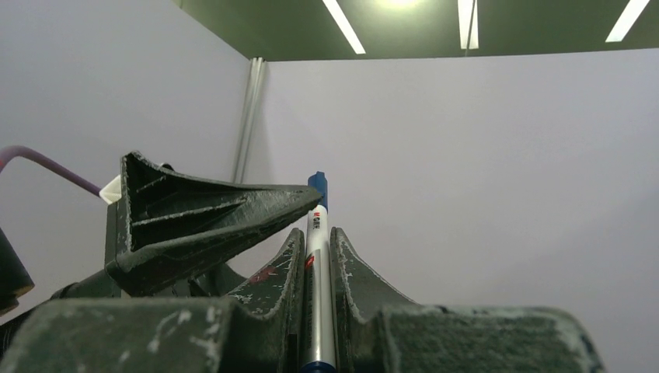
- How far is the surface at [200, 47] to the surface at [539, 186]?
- 0.834 metres
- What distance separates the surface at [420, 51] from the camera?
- 2.749 metres
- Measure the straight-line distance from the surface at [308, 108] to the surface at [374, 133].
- 0.212 metres
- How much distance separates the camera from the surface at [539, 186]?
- 0.686 metres
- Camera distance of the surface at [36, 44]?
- 0.530 metres
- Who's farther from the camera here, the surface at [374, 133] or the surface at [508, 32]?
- The surface at [508, 32]
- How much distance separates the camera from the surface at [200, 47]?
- 0.819 metres
